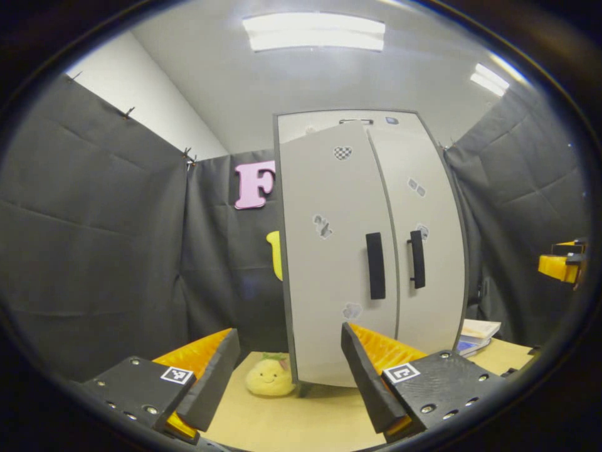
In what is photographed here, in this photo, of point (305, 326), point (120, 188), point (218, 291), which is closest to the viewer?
point (305, 326)

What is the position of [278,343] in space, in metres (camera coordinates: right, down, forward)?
(-0.119, 0.748, 0.941)

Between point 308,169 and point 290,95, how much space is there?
2.56m

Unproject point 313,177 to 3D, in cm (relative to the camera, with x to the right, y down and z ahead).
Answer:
(3.6, -15.8, 56.0)

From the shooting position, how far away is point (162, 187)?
1003 millimetres

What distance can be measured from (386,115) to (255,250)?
3.298ft

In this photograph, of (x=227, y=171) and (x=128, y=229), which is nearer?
(x=128, y=229)

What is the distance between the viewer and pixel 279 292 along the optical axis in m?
1.02

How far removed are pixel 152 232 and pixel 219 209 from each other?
18.13 inches

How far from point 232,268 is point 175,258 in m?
0.37

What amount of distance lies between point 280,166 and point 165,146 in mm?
1043

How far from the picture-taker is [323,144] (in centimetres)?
57.1

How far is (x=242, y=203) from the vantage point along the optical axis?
120.9cm

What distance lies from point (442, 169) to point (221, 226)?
1.17 meters

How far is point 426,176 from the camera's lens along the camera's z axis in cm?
52.9

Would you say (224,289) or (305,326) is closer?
(305,326)

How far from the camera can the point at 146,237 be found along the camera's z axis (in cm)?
81.8

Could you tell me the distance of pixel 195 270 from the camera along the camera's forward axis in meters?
1.04

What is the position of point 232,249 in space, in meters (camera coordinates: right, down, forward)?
(-0.397, 0.155, 1.107)

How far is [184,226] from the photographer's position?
44.64 inches

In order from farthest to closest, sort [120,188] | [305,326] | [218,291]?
[218,291] → [120,188] → [305,326]

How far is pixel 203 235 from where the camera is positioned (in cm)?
112.4

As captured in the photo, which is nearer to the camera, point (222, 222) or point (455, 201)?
point (455, 201)
